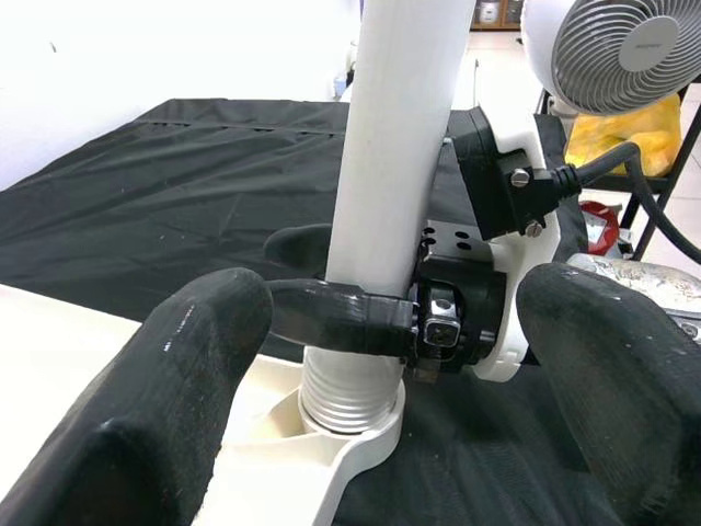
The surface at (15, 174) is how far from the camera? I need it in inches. ~21.6 in
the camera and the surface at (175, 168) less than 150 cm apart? yes
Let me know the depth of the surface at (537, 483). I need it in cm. ~22.8 cm
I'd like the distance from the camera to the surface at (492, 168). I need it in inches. ~6.3 in
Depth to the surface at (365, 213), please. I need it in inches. ~6.5 in
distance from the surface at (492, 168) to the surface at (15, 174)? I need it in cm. ~61.7 cm
